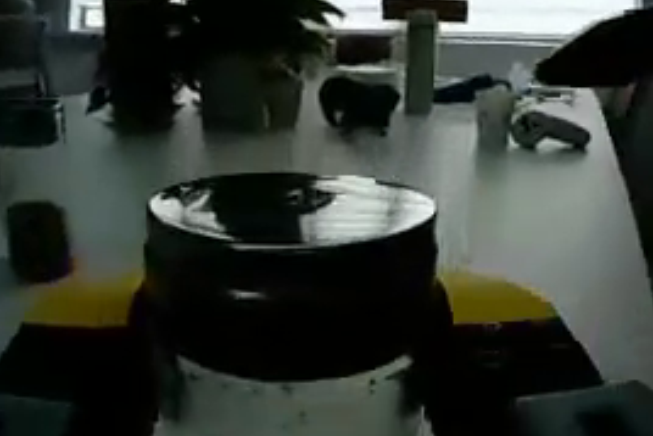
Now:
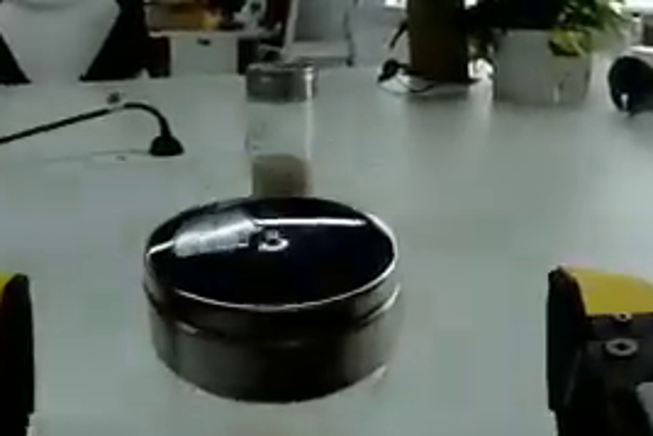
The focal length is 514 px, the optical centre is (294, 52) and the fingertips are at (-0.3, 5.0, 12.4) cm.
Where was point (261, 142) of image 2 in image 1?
[13, 189]
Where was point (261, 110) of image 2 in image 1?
[12, 155]
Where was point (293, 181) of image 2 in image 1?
[43, 228]
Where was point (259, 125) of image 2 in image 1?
[8, 171]
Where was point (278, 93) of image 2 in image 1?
[22, 134]
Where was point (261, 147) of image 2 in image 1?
[13, 195]
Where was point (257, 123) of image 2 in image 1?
[5, 168]
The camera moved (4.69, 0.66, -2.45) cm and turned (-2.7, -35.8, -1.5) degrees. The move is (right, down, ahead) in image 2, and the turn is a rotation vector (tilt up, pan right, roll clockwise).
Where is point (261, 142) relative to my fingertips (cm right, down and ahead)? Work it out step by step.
Match in image 1: (13, 189)
Lens distortion: too large to triangulate
Estimated depth ≈ 38.2 cm
Right of the camera = (x − centre x) × depth / focal length = (261 − 294) × 38.2 / 514 = -2.5 cm
Down from the camera = (y − centre y) × depth / focal length = (142 − 52) × 38.2 / 514 = 6.7 cm
Offset = (right, down, depth) − fingertips = (-2.5, 6.7, 38.2) − (-0.3, 5.0, 12.4) = (-2.2, 1.7, 25.8) cm
Between the fingers? no
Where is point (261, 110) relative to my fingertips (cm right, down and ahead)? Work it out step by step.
Match in image 1: (12, 155)
Lens distortion: too large to triangulate
Estimated depth ≈ 37.7 cm
Right of the camera = (x − centre x) × depth / focal length = (261 − 294) × 37.7 / 514 = -2.4 cm
Down from the camera = (y − centre y) × depth / focal length = (110 − 52) × 37.7 / 514 = 4.3 cm
Offset = (right, down, depth) − fingertips = (-2.4, 4.3, 37.7) − (-0.3, 5.0, 12.4) = (-2.1, -0.7, 25.3) cm
Between the fingers? no
